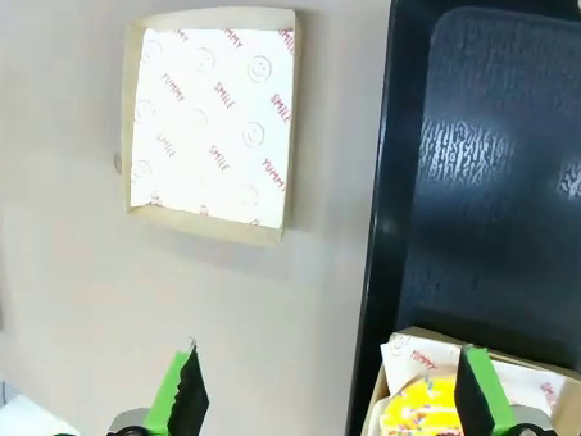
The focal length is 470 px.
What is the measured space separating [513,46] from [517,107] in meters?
0.034

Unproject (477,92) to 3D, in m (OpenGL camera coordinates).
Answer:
(0.103, 0.070, -0.238)

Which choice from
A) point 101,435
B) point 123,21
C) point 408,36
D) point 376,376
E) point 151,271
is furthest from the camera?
point 101,435

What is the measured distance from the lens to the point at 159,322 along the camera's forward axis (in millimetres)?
386

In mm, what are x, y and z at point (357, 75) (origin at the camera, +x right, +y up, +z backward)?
(39, 86, -268)

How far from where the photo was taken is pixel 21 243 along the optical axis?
1.510 feet

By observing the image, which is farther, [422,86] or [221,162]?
[221,162]

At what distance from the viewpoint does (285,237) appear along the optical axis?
1.031ft

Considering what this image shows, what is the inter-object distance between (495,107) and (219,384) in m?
0.300

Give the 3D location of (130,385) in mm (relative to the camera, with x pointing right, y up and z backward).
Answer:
(-164, -167, -431)

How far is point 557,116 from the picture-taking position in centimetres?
22.1

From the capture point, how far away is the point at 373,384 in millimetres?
290

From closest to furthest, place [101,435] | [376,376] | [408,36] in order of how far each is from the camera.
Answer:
[408,36], [376,376], [101,435]

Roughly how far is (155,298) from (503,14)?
0.333m

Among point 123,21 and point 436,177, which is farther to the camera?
point 123,21

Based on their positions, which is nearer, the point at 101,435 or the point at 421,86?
the point at 421,86

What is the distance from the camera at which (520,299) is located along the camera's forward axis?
252 millimetres

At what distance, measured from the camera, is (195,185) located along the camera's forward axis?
0.328 meters

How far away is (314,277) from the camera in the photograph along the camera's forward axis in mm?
312

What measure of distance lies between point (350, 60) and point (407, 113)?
1.99 inches

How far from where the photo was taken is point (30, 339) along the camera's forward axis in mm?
504

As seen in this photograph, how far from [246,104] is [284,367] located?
0.633 feet

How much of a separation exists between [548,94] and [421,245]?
11.7 cm
